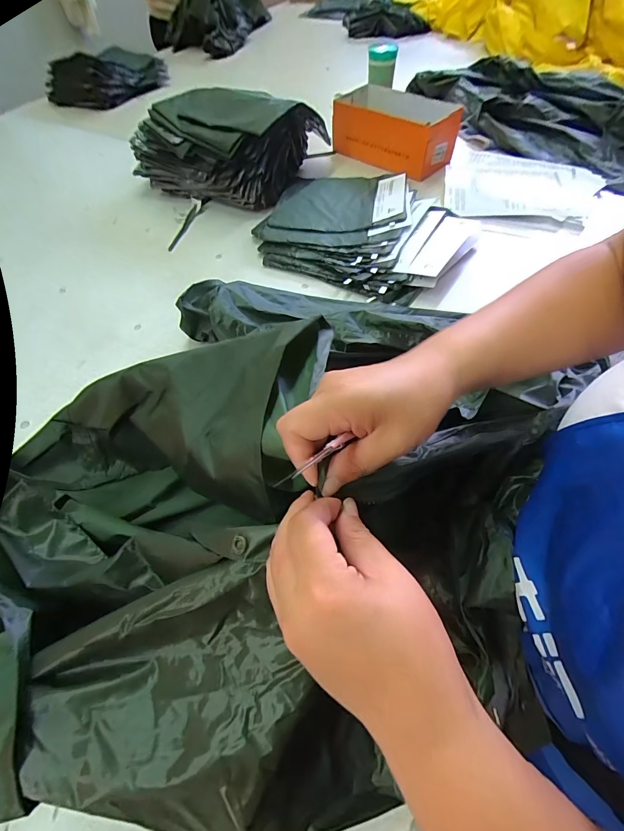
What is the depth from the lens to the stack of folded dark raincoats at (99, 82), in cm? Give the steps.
Edges: (46, 90), (167, 71)
Physical span across the line of sight ≈ 40.8 cm
Apparent span = √((167 − 46)² + (90 − 71)²) = 122 px
Focal length ≈ 350 px
Depth = focal length × physical span / apparent span = 350 × 40.8 / 122 = 117.0 cm
